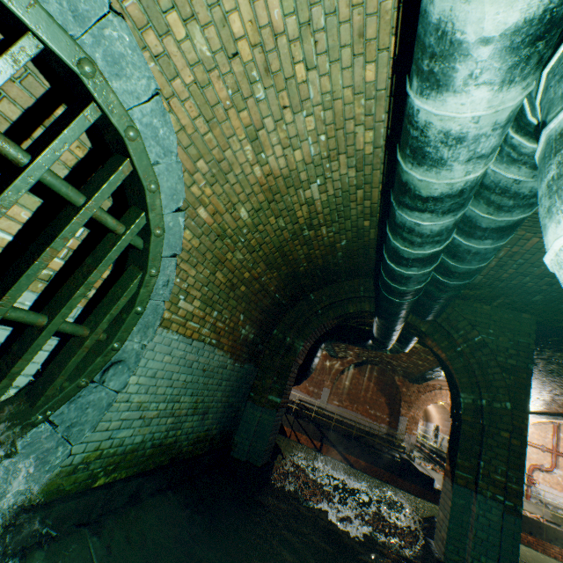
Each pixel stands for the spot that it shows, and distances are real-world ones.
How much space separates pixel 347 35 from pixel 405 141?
38.5 inches

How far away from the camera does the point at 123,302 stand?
206cm

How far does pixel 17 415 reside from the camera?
6.00 feet

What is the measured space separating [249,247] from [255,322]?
1.85 m

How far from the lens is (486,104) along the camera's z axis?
1405 mm

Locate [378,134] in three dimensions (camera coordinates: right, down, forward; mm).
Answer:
(979, -1484, 2836)

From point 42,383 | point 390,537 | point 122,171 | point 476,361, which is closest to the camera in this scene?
point 122,171

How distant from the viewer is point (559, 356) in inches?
263

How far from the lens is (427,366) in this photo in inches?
468

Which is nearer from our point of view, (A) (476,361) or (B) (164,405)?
(B) (164,405)

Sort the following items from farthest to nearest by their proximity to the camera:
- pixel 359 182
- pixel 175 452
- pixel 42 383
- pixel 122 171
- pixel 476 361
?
pixel 476 361, pixel 175 452, pixel 359 182, pixel 42 383, pixel 122 171

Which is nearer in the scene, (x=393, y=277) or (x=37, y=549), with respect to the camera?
(x=37, y=549)

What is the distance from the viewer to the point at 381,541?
532 centimetres

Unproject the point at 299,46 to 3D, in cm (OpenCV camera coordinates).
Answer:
(14, -178, 213)

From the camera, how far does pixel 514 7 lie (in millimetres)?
1066

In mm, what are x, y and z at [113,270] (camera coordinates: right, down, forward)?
(-1433, -94, 2395)

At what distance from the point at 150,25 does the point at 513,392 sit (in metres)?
6.71

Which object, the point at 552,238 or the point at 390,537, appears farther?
the point at 390,537

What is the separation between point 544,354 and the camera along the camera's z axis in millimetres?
6660

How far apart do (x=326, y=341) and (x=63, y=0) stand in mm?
8716

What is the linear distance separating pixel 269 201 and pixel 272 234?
61cm

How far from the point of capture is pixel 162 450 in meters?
3.69

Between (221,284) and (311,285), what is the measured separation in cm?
259
